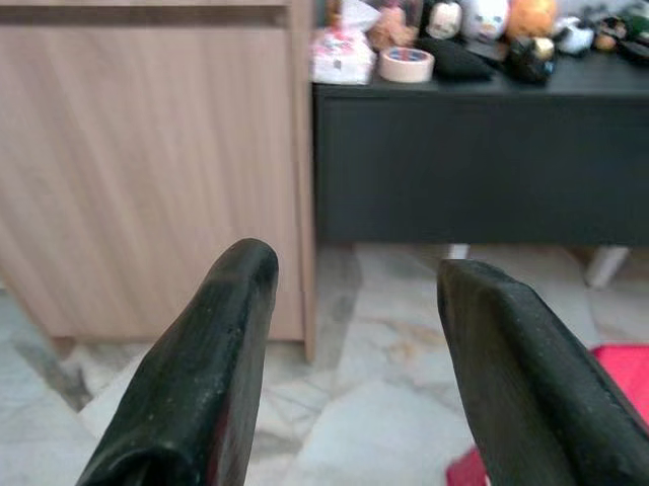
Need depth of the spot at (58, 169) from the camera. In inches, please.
23.6
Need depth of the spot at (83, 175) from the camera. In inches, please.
23.8
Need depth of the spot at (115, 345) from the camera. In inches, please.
37.0
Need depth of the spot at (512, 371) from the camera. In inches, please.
2.5
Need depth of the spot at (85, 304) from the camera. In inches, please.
31.3
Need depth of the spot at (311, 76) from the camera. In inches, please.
27.0
